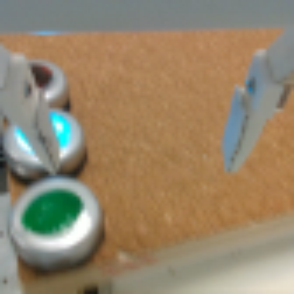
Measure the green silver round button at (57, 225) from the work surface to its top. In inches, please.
It's 1.5 in tall.
